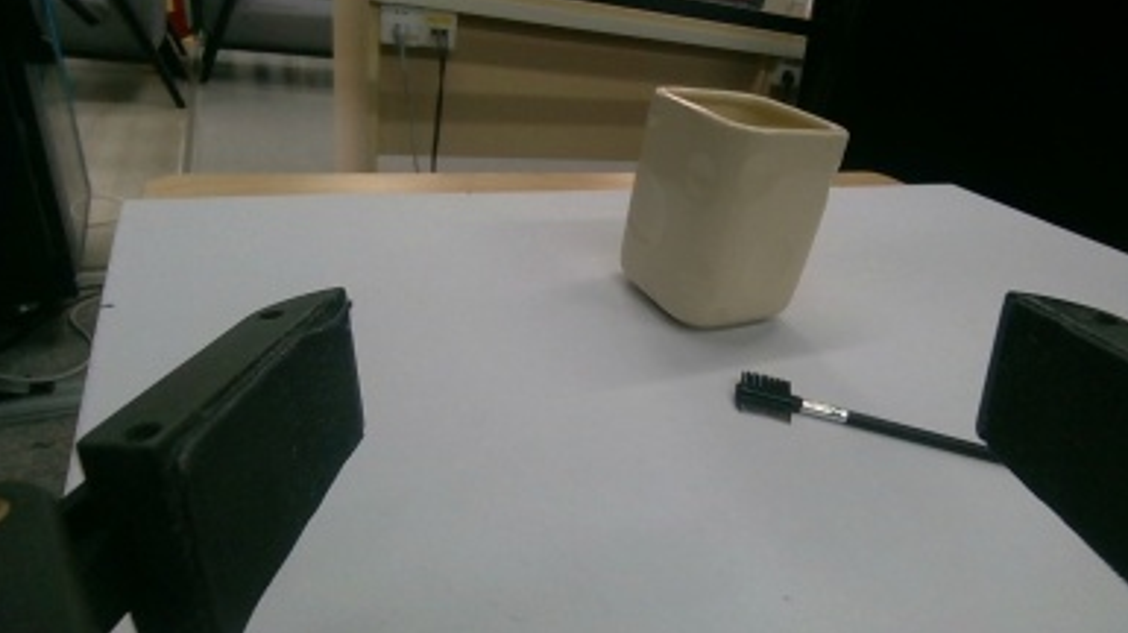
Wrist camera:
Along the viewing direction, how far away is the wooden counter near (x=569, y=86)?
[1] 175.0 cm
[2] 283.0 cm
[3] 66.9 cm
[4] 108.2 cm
[1] 175.0 cm
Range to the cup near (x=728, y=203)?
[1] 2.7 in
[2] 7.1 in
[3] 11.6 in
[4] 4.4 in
[3] 11.6 in
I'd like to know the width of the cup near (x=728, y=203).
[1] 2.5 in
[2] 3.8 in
[2] 3.8 in
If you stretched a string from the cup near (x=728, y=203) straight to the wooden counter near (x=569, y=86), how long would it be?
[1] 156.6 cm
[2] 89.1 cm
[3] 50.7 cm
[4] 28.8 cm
[1] 156.6 cm
